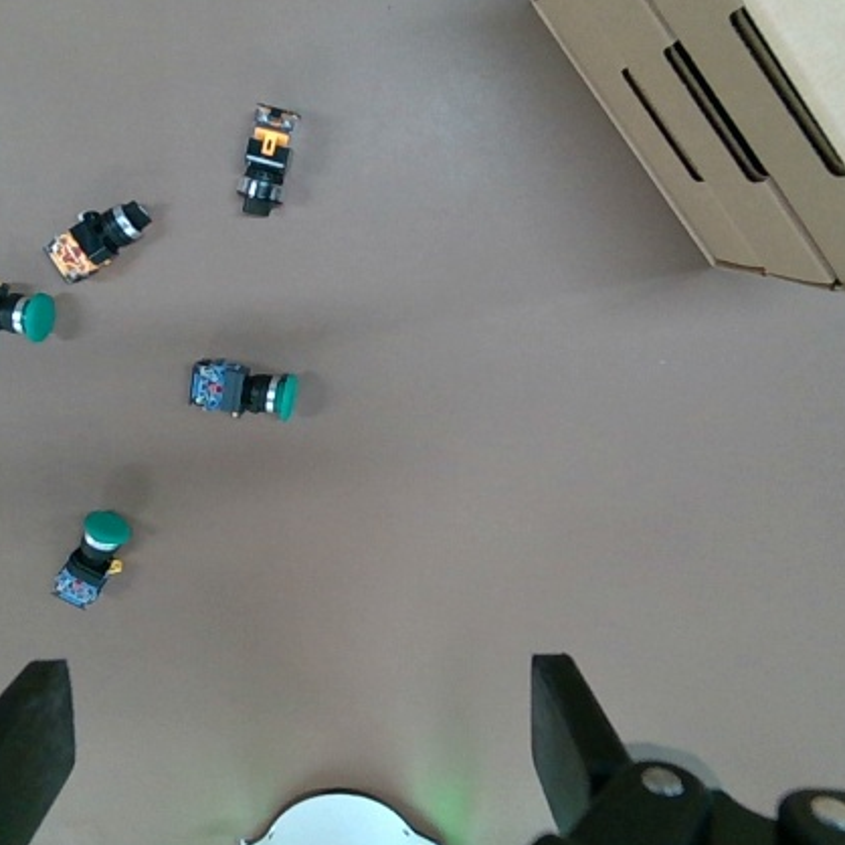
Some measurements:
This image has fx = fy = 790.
1. Estimate the camera's range to the cardboard box at (787, 53).
32.4 cm
2. End effector frame, image vertical: up or down toward the cardboard box at (787, 53)?
Up
3. Relative to the gripper, how far over to the left or right is the cardboard box at (787, 53)?
Right by 19.4 cm
